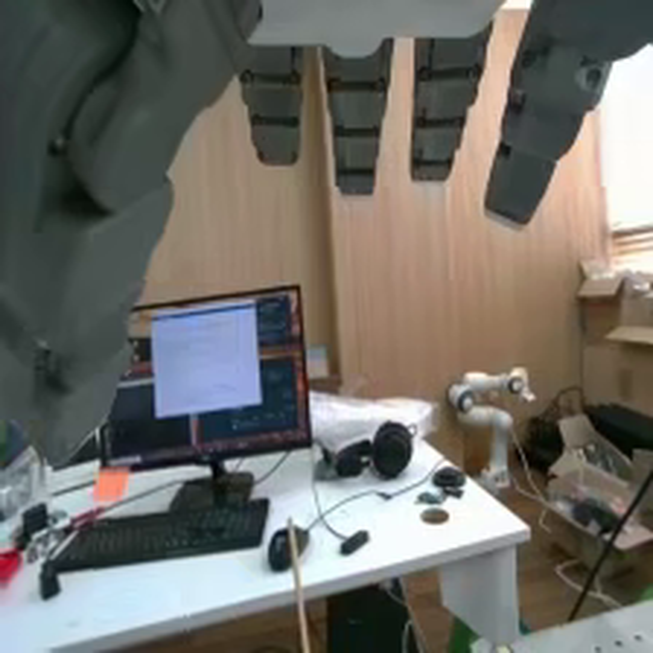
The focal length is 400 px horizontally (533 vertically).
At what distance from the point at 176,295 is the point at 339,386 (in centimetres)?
111.9

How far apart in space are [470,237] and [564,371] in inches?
42.00

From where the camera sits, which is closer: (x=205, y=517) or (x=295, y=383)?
(x=205, y=517)

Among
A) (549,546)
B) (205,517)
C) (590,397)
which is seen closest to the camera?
(205,517)

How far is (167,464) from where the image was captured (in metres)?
1.001

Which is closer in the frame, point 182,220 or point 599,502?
point 599,502

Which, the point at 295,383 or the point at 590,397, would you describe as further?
the point at 590,397

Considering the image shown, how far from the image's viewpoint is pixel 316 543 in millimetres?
791

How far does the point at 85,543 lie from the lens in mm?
849

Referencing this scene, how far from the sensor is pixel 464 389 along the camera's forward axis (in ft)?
8.250

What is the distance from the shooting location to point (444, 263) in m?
2.703

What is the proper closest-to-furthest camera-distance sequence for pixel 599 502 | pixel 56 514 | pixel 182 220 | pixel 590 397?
pixel 56 514 → pixel 599 502 → pixel 182 220 → pixel 590 397

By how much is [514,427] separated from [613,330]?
2.711 feet

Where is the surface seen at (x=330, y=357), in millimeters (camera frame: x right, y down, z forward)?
(1, 162, 2689)

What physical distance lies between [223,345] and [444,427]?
80.21 inches

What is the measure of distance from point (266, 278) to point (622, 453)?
2176 millimetres

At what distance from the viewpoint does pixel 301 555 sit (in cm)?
76.1

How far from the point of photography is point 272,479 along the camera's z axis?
1084 millimetres

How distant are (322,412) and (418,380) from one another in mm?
1682

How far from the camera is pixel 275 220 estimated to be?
2.639 meters

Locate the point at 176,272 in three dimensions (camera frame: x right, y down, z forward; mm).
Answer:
(-978, -251, 2528)

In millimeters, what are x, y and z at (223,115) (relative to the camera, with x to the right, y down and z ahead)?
(-697, -1025, 2576)

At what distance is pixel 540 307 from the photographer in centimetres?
289.8
